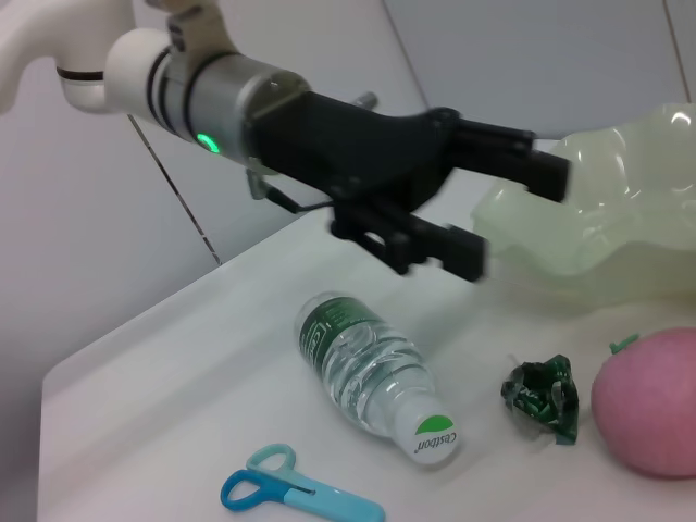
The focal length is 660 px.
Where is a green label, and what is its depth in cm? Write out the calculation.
Location: (337, 314)
Edge pixels: (303, 355), (359, 302)
Apparent span = √((359 − 303)² + (355 − 302)²) = 77 px
Actual span ≈ 5.2 cm
Depth = focal length × actual span / apparent span = 660 × 5.2 / 77 = 44.6 cm
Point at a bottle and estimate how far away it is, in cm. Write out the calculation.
Location: (373, 372)
Edge pixels: (343, 413), (413, 344)
Apparent span = √((413 − 343)² + (413 − 344)²) = 98 px
Actual span ≈ 5.7 cm
Depth = focal length × actual span / apparent span = 660 × 5.7 / 98 = 38.4 cm
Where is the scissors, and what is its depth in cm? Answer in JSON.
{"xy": [286, 486], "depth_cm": 38.6}
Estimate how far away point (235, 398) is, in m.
0.518
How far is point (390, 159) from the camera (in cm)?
31.8
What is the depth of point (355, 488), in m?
0.371
